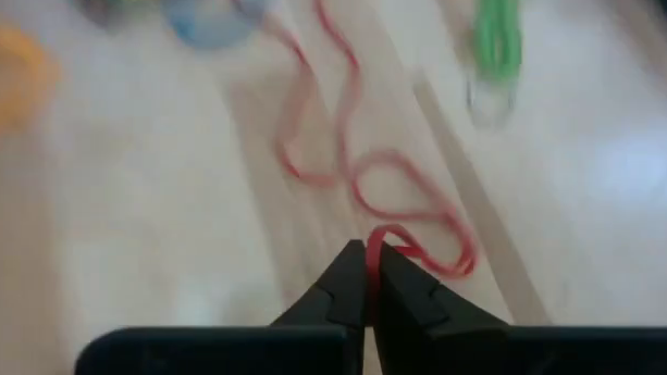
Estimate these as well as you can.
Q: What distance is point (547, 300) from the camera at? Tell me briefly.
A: The depth is 5.9 inches.
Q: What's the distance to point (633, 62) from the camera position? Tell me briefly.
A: That's 7.1 inches.
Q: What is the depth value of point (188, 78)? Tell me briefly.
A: 7.0 inches, roughly.
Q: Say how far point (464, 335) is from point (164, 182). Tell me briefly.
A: ~6.0 inches
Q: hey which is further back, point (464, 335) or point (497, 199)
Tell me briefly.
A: Point (497, 199), it's more distant.
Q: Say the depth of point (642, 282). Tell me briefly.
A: Approximately 6.0 inches.
